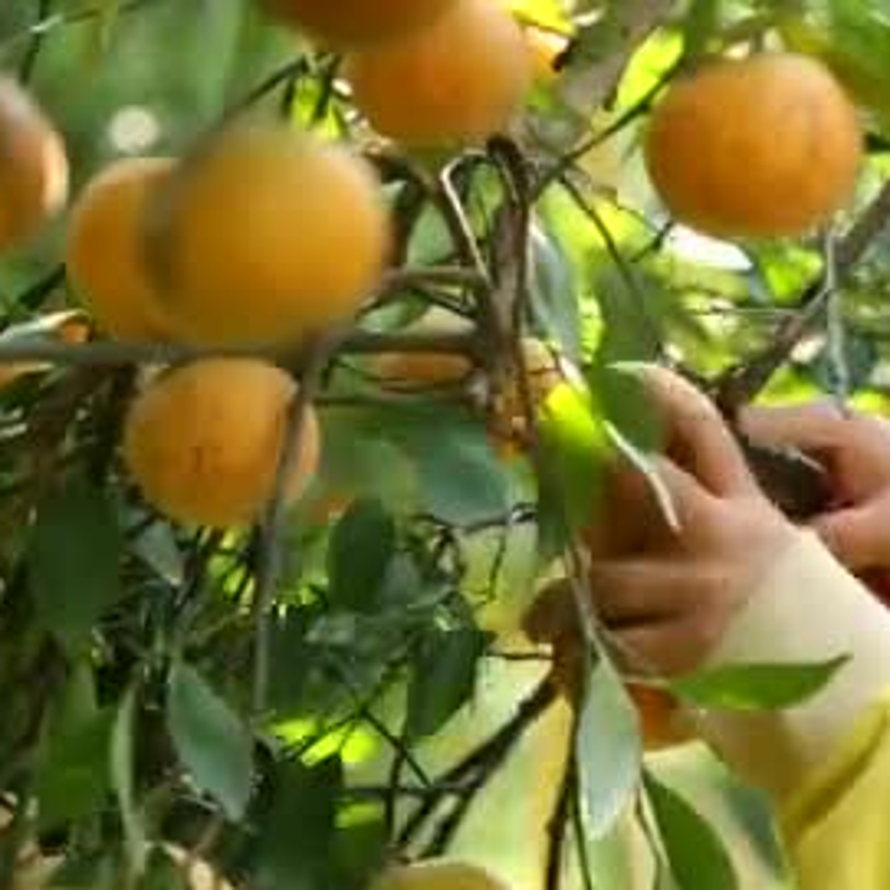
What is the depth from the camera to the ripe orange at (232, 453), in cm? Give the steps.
Opposite edges: (121, 443), (319, 443)
True size parallel to the image plane ≈ 5.9 cm
Apparent size = 319 - 121 = 198 px
Focal length ≈ 4730 px
Depth = focal length × true size / apparent size = 4730 × 5.9 / 198 = 140.9 cm
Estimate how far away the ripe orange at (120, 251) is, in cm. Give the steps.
Opposite edges: (123, 158), (120, 340)
True size parallel to the image plane ≈ 5.4 cm
Apparent size = √((123 - 120)² + (340 - 158)²) = 182 px
Depth = focal length × true size / apparent size = 4730 × 5.4 / 182 = 140.3 cm
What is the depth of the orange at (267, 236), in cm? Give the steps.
Opposite edges: (145, 234), (390, 234)
True size parallel to the image plane ≈ 5.6 cm
Apparent size = 390 - 145 = 245 px
Depth = focal length × true size / apparent size = 4730 × 5.6 / 245 = 108.1 cm
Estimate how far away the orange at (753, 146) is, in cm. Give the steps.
Opposite edges: (644, 145), (863, 145)
True size parallel to the image plane ≈ 6.6 cm
Apparent size = 863 - 644 = 219 px
Depth = focal length × true size / apparent size = 4730 × 6.6 / 219 = 142.5 cm
